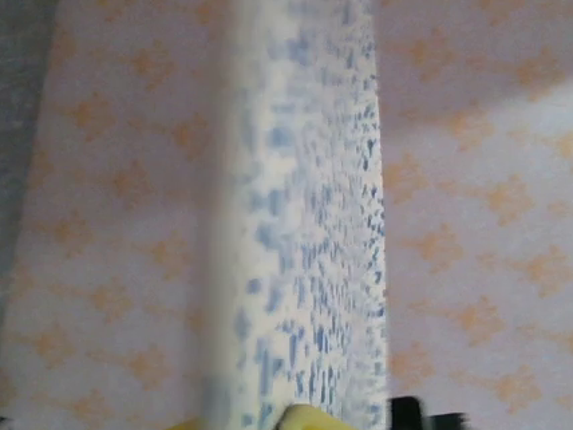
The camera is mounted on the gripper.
### Could you check which is nearer to the camera, the spot at pixel column 14, row 130 or the spot at pixel column 483, row 285? Answer in a sentence.
The spot at pixel column 14, row 130 is the nearer one.

### The spot at pixel column 520, row 196 to the spot at pixel column 164, row 378, how far? Round it. Tell me briefly.
Best guess: 0.47m.

### What is the distance between the spot at pixel column 48, row 14 and the spot at pixel column 14, row 130, measured point to point? Round it. Tell me briefly.
0.13m or so.

### What is the depth value of the spot at pixel column 12, row 229? Round it. Answer in a sentence.
It's about 0.54m away.

### Find the depth of the spot at pixel column 146, row 170. Round it. Answer in a sentence.
The spot at pixel column 146, row 170 sits about 0.62m away.

### Camera-to-spot at pixel column 520, row 196 range? Round it. Answer in a sentence.
The spot at pixel column 520, row 196 sits about 0.62m away.

### Which one is deeper in the image, the spot at pixel column 164, row 378 or the spot at pixel column 48, row 14? Answer in a sentence.
My answer is the spot at pixel column 164, row 378.

